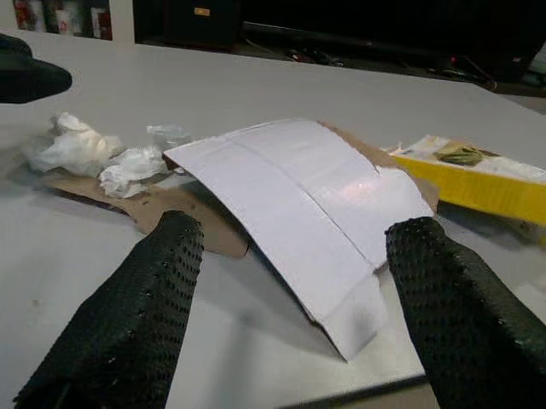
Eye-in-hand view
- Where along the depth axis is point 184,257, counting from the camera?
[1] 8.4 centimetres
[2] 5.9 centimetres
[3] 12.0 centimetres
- 1
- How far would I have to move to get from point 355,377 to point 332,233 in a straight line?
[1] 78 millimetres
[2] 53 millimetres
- 1
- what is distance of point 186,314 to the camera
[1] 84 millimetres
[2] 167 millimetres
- 1
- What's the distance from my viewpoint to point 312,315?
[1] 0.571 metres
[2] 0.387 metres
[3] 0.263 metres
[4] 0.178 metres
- 4
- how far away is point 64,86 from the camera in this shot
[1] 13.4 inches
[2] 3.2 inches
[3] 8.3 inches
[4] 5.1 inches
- 3
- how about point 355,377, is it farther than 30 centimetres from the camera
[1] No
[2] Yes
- 1
